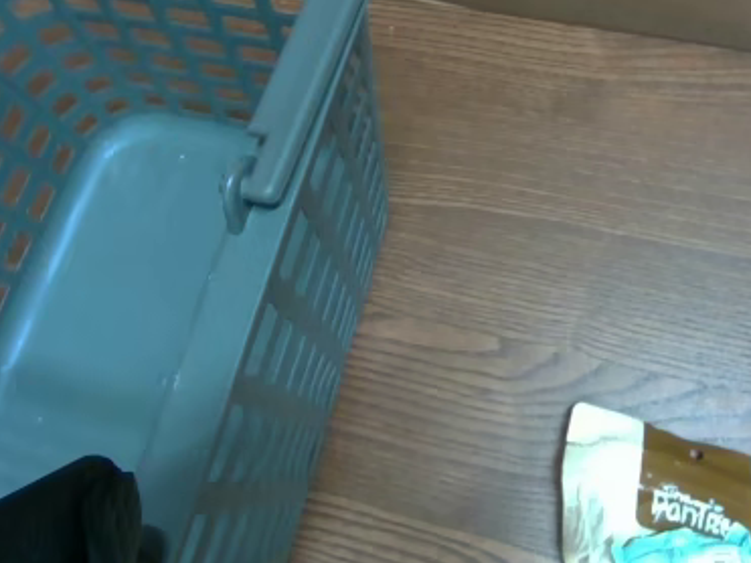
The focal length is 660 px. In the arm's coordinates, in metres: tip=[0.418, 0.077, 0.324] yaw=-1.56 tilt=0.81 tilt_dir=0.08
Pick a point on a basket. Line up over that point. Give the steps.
Basket: at (296, 122)
Going straight down, the gripper lands at: (473, 503)
Error right in the picture: about -0.040 m
Error up in the picture: about 0.092 m
Picture right, in the arm's axes = (cos(yaw), sin(yaw)) = (cos(-1.56), sin(-1.56)) = (0.011, -1.000)
Picture up, in the arm's axes = (-sin(yaw), cos(yaw)) = (1.000, 0.011)
Move = error right * picture right + error up * picture up = -0.040 * (0.011, -1.000) + 0.092 * (1.000, 0.011) = (0.092, 0.041) m
Target = tip + move = (0.418, 0.077) + (0.092, 0.041) = (0.510, 0.118) m
Distance to move = sqrt(0.092^2 + 0.041^2) = 0.101 m
Lined up already (within 0.02 m)? 0.101 >= 0.02, so no
